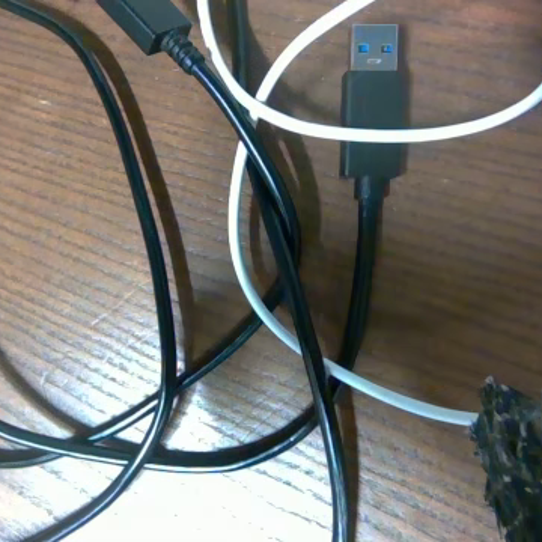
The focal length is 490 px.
| gap fingertips the black USB plug at (372, 83) | 97 mm |
